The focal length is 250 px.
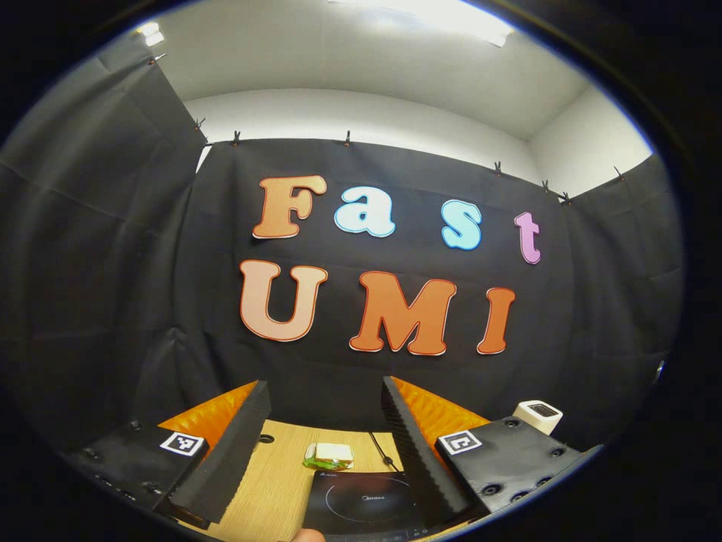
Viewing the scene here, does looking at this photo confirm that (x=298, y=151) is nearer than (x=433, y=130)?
Yes

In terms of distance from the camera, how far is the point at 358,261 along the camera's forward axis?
32.49 inches

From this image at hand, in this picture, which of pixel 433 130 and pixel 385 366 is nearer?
pixel 385 366

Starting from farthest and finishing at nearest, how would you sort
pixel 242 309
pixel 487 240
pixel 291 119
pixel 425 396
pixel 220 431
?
pixel 291 119, pixel 487 240, pixel 242 309, pixel 425 396, pixel 220 431

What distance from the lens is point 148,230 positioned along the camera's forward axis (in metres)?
0.538

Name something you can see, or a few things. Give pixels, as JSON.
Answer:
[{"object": "sandwich", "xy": [330, 455]}, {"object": "cooktop", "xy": [366, 500]}]

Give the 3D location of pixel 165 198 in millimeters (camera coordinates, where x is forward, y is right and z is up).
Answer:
(608, -683, 304)

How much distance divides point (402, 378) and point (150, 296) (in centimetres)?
90.6

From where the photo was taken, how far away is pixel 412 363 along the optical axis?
76.9 centimetres

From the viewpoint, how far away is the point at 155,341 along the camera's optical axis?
0.527 meters

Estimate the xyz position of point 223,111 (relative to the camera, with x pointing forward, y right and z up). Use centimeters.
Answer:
(189.7, -151.2, 220.5)

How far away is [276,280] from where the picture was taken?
2.596ft

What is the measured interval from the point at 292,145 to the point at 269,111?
174.2cm

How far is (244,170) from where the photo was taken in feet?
2.897

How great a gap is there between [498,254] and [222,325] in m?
1.123

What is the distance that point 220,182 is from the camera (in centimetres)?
83.2

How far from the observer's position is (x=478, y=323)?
81.7cm

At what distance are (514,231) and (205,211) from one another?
1.326 meters
